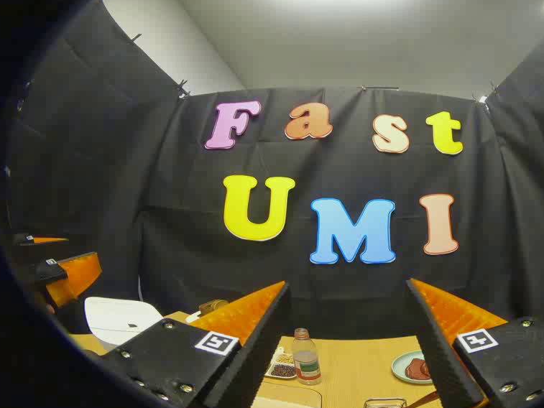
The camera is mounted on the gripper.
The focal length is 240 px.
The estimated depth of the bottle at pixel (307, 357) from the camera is 40.6 centimetres.
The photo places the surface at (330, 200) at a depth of 89.5 centimetres.
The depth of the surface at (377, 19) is 123.0 centimetres.
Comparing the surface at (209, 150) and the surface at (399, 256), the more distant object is the surface at (209, 150).
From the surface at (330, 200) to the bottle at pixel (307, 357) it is 66.1 centimetres.
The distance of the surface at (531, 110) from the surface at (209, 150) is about 155.3 centimetres.
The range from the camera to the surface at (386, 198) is 83.2 centimetres.
